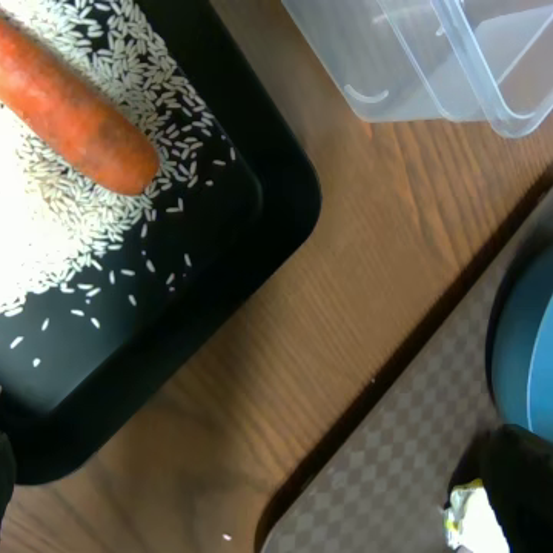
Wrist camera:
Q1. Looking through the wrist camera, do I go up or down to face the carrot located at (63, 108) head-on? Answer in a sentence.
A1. In the camera picture, the jaws need to travel toward the carrot located at (63, 108) by going up.

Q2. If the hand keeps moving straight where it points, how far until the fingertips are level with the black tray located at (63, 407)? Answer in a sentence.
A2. Along the tool axis, the black tray located at (63, 407) sits beyond the tool tip by 110 mm.

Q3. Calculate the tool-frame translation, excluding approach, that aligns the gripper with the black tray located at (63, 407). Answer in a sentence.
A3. The alignment correction needed for the black tray located at (63, 407) in the gripper's own frame is 86 mm to the left and 84 mm down.

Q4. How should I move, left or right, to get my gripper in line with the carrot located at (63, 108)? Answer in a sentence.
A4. In this image, the carrot located at (63, 108) sits on the gripper's left.

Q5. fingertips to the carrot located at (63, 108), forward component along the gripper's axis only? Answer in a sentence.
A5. For the fingertips to be even with the carrot located at (63, 108), the arm must advance 126 mm.

